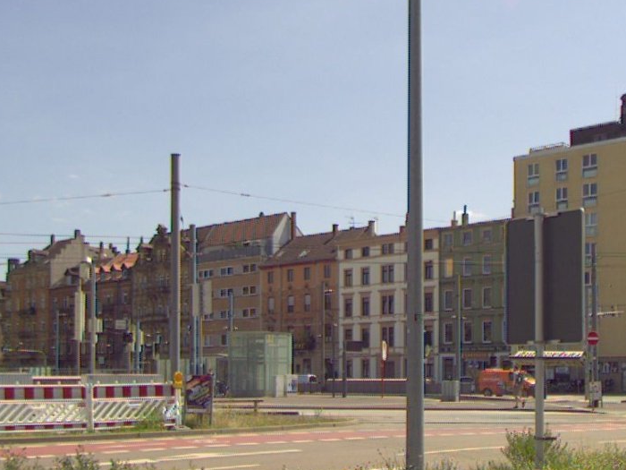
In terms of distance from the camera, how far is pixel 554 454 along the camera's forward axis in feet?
40.1

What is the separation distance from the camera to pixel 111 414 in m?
19.3

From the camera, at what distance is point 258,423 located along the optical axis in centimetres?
2080

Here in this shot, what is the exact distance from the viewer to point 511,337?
11.4 m

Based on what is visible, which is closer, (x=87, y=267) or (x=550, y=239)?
(x=550, y=239)

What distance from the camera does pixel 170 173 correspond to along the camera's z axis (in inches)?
970

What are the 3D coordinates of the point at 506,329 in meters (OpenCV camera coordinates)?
(2.57, 1.20, 11.57)

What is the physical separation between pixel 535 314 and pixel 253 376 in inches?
1900

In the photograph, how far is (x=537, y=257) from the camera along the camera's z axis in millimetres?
11285

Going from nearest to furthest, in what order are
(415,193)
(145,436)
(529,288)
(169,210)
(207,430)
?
(415,193)
(529,288)
(145,436)
(207,430)
(169,210)

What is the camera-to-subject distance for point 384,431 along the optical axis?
18568 mm

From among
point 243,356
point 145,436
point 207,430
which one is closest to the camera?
point 145,436

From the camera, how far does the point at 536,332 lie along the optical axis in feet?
36.4

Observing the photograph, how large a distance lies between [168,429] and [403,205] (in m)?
11.0

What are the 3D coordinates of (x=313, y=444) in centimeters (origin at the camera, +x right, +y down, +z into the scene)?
(0, 362, 1558)

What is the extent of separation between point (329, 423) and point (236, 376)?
39434 millimetres

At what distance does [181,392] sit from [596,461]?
11.6m

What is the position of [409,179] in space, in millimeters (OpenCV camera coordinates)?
(1076, -572, 9946)

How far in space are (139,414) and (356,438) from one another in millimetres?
5482

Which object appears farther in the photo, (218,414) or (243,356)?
(243,356)

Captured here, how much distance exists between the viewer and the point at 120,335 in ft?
110

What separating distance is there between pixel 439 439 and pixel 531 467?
6.83 metres
